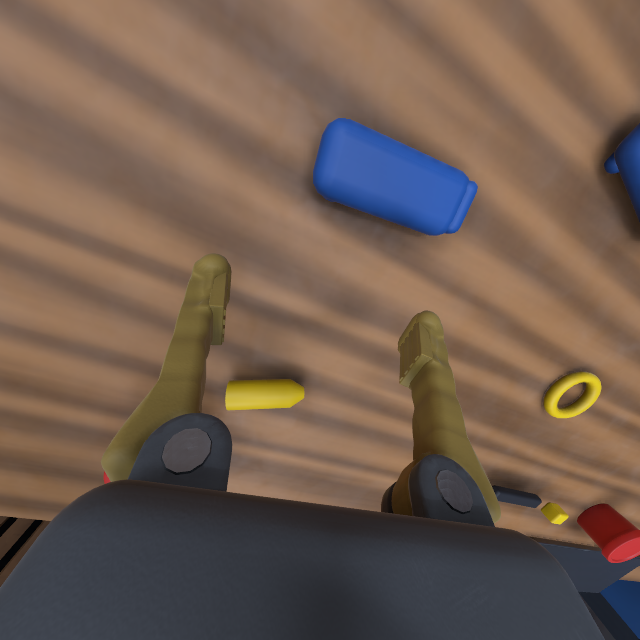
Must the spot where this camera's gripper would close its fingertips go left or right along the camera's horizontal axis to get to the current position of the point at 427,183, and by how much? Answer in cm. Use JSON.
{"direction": "right", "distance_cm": 6.8}

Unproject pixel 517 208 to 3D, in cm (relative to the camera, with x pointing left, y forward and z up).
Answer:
(-16.3, 19.6, 9.2)

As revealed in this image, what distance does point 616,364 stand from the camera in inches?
11.03

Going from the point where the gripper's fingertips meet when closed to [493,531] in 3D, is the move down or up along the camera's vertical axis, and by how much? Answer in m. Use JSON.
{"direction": "down", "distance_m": 0.049}

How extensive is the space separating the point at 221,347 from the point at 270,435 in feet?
0.380

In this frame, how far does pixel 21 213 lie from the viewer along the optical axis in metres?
0.157

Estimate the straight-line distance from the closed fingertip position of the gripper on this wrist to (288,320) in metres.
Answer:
0.080

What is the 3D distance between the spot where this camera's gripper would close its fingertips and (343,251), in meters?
0.075

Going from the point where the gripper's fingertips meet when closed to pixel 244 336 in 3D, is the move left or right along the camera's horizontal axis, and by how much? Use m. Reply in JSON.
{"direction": "left", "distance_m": 0.068}

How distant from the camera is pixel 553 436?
0.318m

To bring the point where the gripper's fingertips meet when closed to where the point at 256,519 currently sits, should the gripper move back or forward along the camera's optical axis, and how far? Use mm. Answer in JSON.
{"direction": "back", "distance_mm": 100}

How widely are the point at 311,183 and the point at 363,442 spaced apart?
10.67 inches

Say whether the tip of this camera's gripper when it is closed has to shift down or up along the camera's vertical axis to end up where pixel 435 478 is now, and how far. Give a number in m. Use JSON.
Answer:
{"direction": "down", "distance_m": 0.049}

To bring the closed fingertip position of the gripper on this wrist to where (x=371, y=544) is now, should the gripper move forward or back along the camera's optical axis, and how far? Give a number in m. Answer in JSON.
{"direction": "back", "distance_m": 0.099}

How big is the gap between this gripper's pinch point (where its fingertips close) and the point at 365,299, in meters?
0.085

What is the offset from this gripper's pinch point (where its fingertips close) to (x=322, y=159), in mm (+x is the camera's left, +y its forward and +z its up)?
(0, 9, 89)

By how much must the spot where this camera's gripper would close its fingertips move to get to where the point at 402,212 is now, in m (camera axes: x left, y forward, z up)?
(-0.054, 0.025, 0.064)

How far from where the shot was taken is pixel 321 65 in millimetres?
147

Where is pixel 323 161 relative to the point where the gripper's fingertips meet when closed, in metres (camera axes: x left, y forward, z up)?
(0.000, 0.008, 0.087)

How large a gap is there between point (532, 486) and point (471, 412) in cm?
21.4
